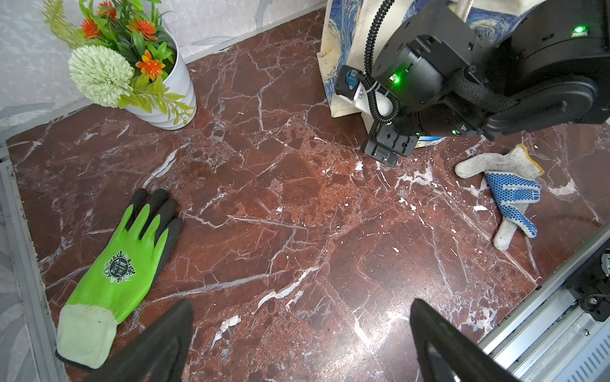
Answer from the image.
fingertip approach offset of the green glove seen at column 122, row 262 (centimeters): 18.5
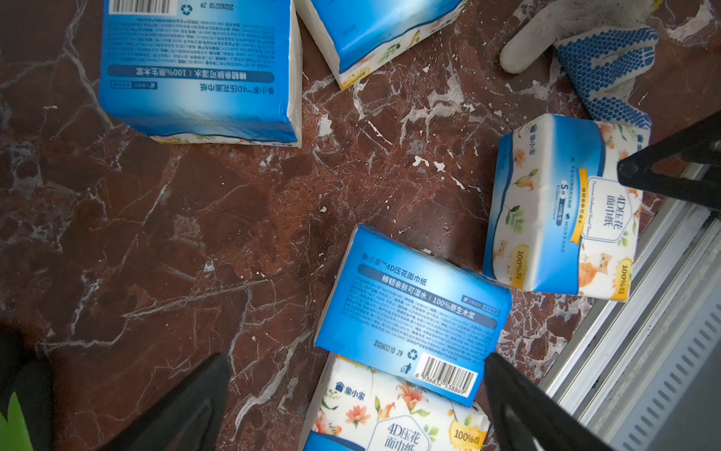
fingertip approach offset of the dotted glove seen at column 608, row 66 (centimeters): 22.5
